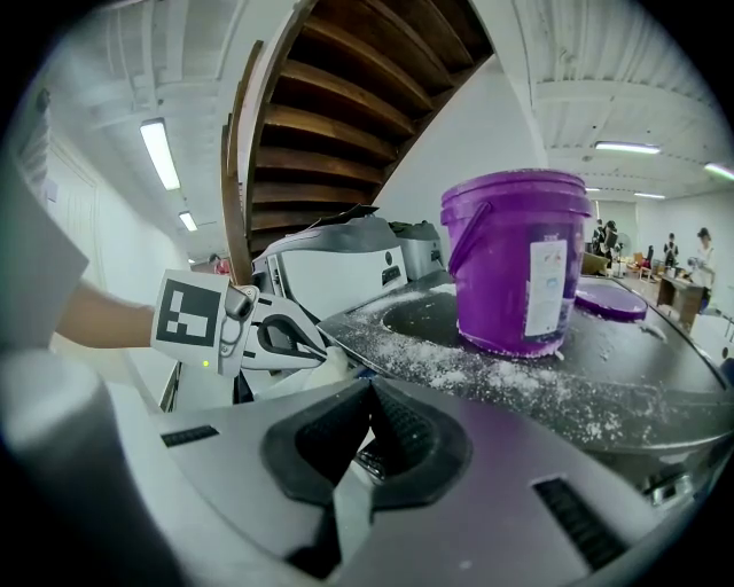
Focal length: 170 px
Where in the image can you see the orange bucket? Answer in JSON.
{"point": null}
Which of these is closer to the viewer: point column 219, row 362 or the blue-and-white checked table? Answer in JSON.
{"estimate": null}
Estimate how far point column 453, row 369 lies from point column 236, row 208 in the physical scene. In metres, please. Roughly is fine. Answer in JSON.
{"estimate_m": 1.72}
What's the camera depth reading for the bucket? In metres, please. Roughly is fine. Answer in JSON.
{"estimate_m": 0.11}
